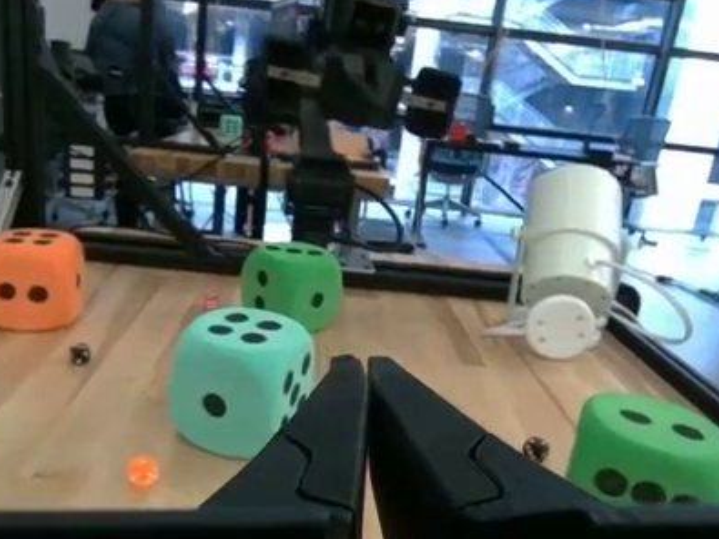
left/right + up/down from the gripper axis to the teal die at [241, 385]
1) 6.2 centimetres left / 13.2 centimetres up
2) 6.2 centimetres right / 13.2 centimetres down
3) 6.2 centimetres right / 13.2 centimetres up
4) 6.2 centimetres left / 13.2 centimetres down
4
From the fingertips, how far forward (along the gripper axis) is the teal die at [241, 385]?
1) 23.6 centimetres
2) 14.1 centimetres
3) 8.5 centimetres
1
